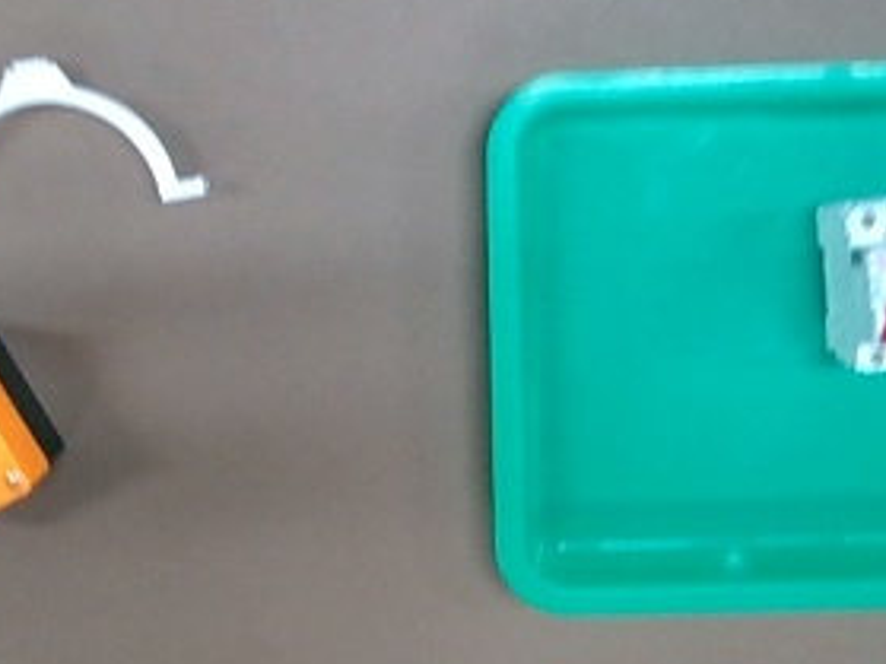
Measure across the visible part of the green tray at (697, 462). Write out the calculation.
Physical size ≈ 26.1 cm
Edge pixels: (843, 64), (856, 604)
Size in the image = √((856 - 843)² + (604 - 64)²) = 540 px
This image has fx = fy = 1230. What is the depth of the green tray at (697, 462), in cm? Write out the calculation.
Distance from the camera = focal length · physical size / size in the image = 1230 · 26.1 / 540 = 59.5 cm
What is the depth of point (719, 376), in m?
0.607
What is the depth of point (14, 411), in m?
0.581
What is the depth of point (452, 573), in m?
0.627
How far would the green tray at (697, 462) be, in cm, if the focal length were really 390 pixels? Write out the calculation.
Distance from the camera = focal length · physical size / size in the image = 390 · 26.1 / 540 = 18.9 cm
